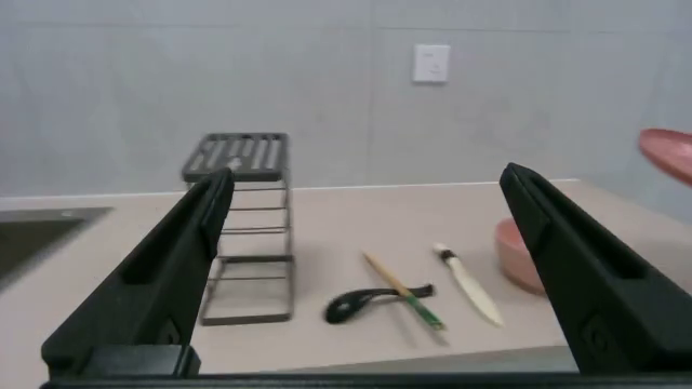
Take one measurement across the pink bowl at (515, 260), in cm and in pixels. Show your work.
Physical span ≈ 11.0 cm
Edge pixels: (499, 224), (528, 290)
Span in the image = √((528 − 499)² + (290 − 224)²) = 72 px
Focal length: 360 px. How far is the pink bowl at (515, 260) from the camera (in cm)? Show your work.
Depth = focal length × physical span ÷ span in the image = 360 × 11.0 ÷ 72 = 55.0 cm
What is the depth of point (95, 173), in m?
0.869
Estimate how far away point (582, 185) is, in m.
0.977
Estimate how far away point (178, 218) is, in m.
0.101
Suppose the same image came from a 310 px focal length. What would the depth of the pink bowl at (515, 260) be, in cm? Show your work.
Depth = focal length × physical span ÷ span in the image = 310 × 11.0 ÷ 72 = 47.4 cm
